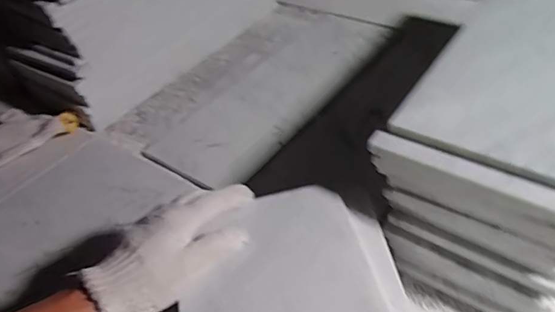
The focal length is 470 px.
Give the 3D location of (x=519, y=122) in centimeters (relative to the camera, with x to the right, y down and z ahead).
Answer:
(19.7, -2.7, 37.4)

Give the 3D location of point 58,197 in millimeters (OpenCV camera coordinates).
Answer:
(-268, 51, 584)

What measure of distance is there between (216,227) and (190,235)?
0.024m

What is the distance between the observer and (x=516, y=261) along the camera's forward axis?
0.383 metres

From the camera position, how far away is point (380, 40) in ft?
2.689

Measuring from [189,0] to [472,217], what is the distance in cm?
58.4

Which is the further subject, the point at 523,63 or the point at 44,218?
the point at 44,218

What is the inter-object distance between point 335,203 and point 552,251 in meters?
0.174

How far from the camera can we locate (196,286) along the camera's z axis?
0.356 m

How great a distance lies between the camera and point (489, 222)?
0.365 meters

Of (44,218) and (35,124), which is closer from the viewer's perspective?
(44,218)

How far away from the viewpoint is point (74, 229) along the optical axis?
54.9 centimetres

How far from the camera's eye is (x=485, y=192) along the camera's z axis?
0.346 metres

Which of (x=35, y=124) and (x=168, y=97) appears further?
(x=168, y=97)

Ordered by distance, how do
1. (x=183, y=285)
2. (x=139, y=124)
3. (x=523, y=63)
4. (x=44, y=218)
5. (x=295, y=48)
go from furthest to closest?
1. (x=295, y=48)
2. (x=139, y=124)
3. (x=44, y=218)
4. (x=523, y=63)
5. (x=183, y=285)

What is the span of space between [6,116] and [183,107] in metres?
0.257

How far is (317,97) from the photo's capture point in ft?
2.281

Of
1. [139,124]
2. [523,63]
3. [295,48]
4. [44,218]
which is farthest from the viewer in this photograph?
[295,48]

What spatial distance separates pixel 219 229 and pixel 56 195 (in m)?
0.299

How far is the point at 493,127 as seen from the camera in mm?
372

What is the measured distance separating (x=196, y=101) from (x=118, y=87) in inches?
4.52

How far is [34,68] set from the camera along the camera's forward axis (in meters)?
0.654

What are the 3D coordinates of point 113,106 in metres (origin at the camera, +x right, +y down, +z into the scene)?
(-0.244, -0.074, 0.703)
